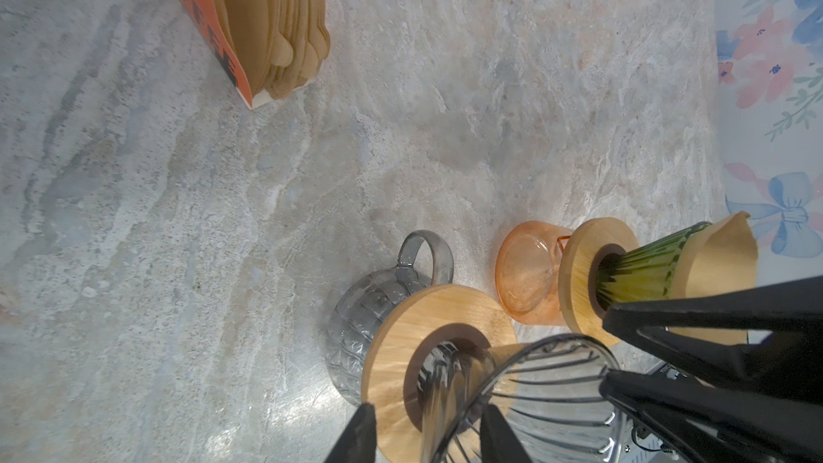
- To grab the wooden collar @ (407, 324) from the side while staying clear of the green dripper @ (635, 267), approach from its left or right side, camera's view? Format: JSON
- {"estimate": "left"}
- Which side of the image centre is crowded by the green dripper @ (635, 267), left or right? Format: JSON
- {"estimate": "right"}
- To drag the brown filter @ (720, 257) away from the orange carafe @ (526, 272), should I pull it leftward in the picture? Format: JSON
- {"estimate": "no"}
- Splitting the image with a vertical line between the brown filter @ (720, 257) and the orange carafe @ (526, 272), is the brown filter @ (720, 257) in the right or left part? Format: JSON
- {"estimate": "right"}
